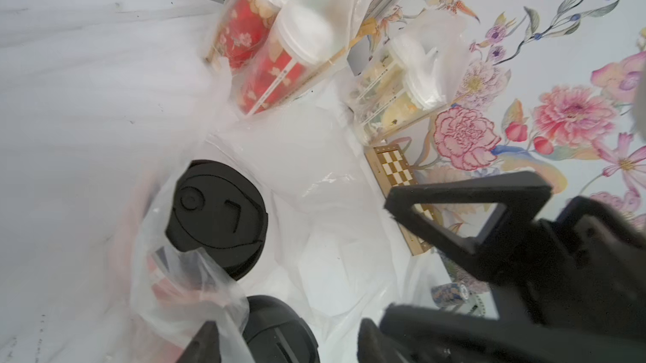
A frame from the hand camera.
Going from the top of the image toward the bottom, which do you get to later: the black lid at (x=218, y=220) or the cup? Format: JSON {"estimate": "the black lid"}
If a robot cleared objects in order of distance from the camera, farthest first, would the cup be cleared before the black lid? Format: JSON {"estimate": "yes"}
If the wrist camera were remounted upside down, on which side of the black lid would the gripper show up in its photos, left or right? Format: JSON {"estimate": "left"}
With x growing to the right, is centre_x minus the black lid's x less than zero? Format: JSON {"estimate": "no"}
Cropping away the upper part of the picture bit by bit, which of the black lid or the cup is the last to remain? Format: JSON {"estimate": "the black lid"}
